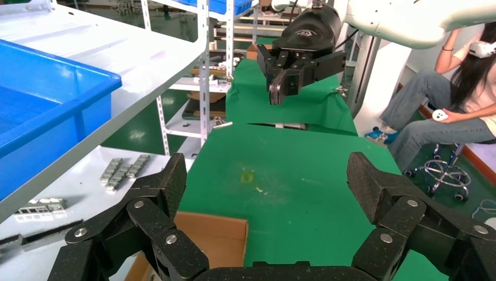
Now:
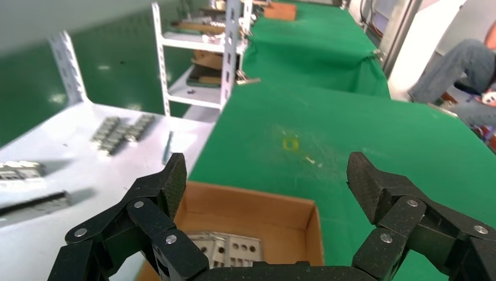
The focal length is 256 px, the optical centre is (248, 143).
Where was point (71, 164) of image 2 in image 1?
[86, 198]
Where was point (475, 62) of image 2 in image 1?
[432, 88]
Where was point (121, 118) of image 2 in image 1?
[124, 159]
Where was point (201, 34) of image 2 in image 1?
[193, 76]
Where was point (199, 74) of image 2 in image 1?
[193, 108]
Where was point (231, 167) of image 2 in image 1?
[200, 197]
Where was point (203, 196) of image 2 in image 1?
[175, 219]
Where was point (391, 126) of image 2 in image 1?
[329, 158]
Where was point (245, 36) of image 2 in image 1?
[228, 78]
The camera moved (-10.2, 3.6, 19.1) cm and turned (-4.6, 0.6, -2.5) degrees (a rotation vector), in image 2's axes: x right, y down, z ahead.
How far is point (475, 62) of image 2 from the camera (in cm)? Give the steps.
Match in image 1: (432, 88)
Lens distortion: small
With the camera's turn undone = (432, 88) rotated by (4.6, -0.6, 2.5) degrees = (434, 75)
Disparity in x = 434 - 475 = -41 px
Pixels from centre = 434 - 248 = 186 px
Depth = (focal length * move right - pixels from centre * move ahead) / disparity = (256 * (-10.2) - 186 * 19.1) / (-41) = (-2611.2 - 3552.6) / (-41) = -6163.8 / (-41) = 150.3 cm
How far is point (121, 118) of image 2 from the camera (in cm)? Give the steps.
Match in image 1: (124, 159)
Lens distortion: small
With the camera's turn undone = (124, 159) rotated by (4.6, -0.6, 2.5) degrees = (121, 133)
Disparity in y = 133 - 118 = 15 px
Pixels from centre = 133 - 143 = -10 px
Depth = (focal length * move down - pixels from centre * move ahead) / disparity = (256 * 3.6 - (-10) * 19.1) / 15 = (921.6 - (-191)) / 15 = 1112.6 / 15 = 74.2 cm
